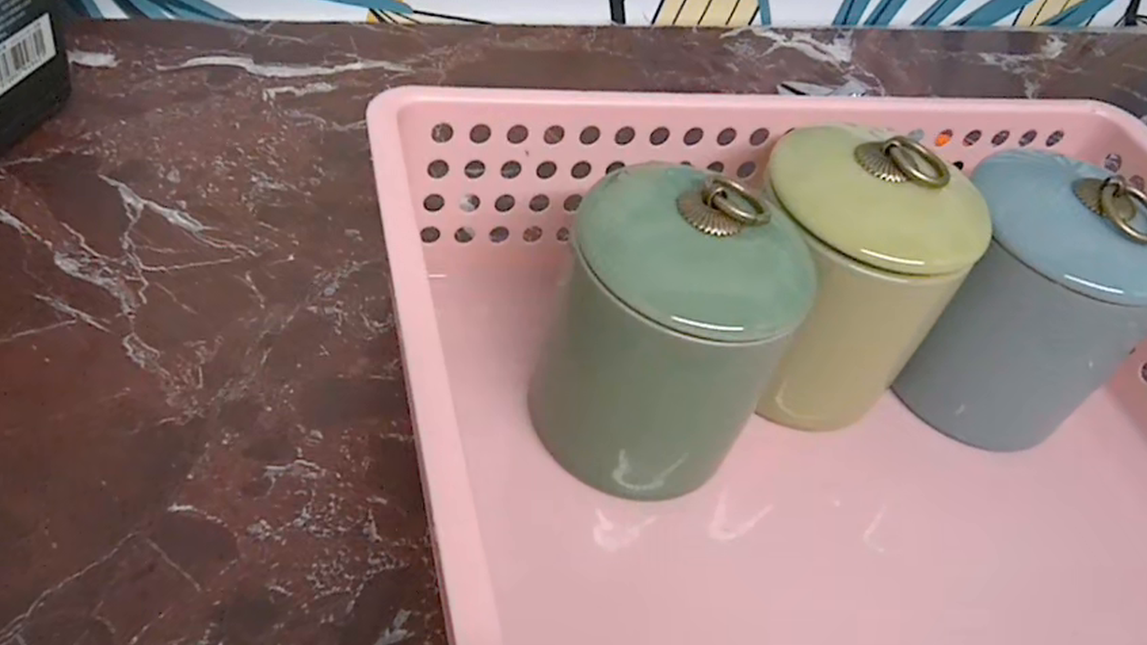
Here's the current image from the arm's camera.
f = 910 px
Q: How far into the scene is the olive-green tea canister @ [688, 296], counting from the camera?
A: Roughly 27 centimeters from the viewpoint.
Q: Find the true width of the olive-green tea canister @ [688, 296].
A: roughly 7 centimeters
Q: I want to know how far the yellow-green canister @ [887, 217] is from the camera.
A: 31 centimeters or so.
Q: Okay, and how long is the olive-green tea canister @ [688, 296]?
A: Somewhere around 11 centimeters.
